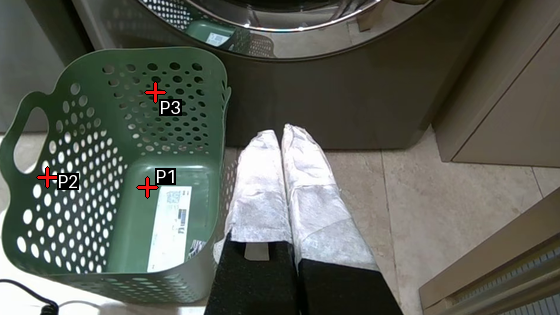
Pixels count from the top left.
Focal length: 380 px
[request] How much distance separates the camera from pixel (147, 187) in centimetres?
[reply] 82.2
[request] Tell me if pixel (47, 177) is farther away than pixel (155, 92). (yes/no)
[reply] No.
